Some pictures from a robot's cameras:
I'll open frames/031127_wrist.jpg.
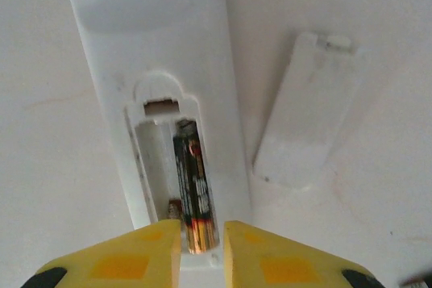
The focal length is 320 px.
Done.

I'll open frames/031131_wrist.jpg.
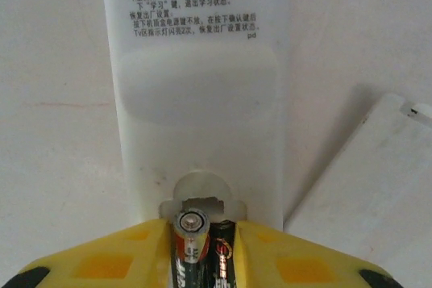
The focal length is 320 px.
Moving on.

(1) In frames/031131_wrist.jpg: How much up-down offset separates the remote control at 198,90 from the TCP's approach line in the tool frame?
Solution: Looks like 4.3 cm up.
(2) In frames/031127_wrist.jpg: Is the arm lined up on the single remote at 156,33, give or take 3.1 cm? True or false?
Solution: False
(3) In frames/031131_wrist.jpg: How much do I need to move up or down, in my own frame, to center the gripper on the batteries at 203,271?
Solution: Roughly 0.7 cm down.
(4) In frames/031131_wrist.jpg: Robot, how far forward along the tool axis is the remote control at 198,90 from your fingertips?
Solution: Around 0.8 cm forward.
